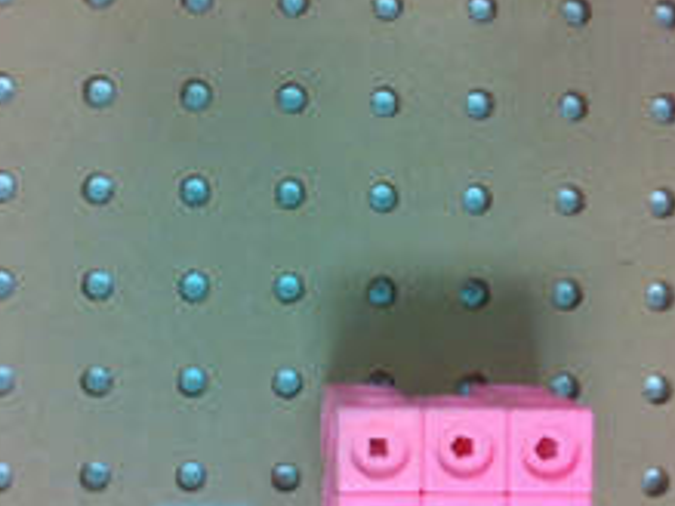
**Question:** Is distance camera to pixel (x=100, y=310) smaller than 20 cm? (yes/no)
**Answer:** no

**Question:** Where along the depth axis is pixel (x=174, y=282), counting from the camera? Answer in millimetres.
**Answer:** 249

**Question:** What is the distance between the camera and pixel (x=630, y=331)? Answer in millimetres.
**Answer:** 261

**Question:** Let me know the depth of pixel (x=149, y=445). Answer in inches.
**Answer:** 9.7

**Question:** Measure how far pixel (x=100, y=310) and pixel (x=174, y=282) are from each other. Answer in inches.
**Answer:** 0.8

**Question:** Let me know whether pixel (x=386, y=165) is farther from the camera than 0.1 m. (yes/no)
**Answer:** yes

